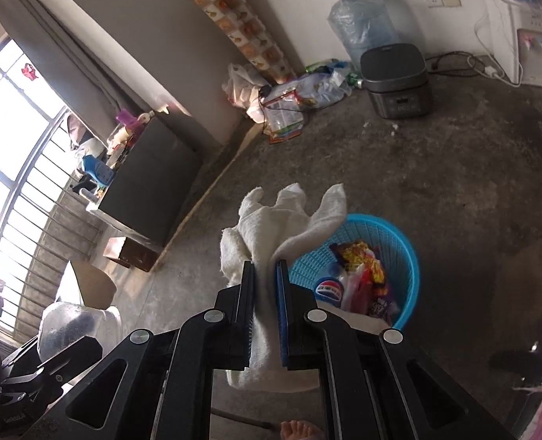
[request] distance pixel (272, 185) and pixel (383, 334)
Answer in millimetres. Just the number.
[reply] 875
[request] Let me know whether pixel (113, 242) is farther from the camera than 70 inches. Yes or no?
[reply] No.
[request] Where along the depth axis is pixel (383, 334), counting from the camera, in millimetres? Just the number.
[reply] 66
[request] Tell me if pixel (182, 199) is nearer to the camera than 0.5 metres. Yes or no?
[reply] No.
